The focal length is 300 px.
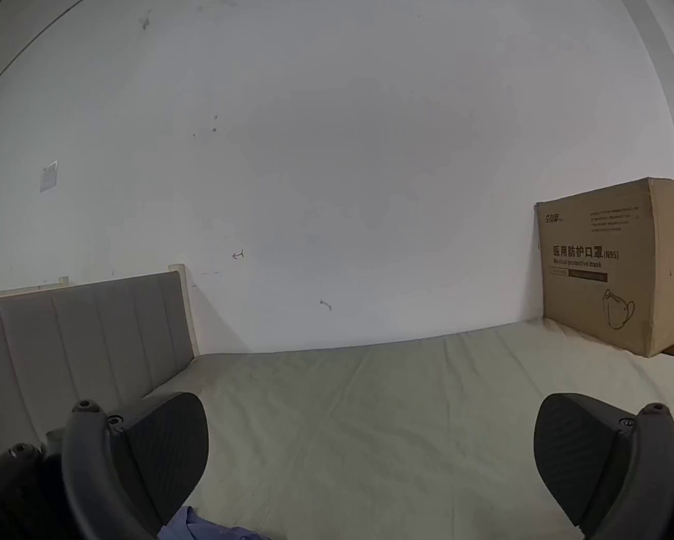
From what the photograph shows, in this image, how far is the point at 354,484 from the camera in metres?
0.40

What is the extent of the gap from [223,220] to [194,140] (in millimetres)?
401

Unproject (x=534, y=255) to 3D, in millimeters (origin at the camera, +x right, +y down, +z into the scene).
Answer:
(835, -53, 1069)

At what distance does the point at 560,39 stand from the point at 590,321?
1.47 m

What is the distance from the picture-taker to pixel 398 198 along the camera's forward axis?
43.19 inches

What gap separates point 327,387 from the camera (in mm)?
786

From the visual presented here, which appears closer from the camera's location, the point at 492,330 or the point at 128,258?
the point at 492,330

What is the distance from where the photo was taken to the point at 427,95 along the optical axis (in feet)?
3.44

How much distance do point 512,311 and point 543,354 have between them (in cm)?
41.7

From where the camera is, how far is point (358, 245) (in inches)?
44.22

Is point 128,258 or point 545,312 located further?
point 128,258

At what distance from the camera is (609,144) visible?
0.97m

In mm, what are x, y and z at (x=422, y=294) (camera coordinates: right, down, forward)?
(330, 98, 1119)

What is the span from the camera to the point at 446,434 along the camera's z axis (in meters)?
0.49

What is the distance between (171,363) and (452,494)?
999mm

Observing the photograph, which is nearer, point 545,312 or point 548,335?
point 548,335

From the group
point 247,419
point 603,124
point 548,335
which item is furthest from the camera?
point 603,124

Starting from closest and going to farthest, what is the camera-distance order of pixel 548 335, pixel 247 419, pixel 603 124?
pixel 247 419
pixel 548 335
pixel 603 124

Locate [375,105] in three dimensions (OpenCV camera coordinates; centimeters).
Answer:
(14.4, -66.6, 107.1)

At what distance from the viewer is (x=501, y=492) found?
0.993 ft

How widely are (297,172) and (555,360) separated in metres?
1.10

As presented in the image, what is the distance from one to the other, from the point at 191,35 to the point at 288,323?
1.53 m

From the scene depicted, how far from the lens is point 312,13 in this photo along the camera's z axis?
104.9 cm
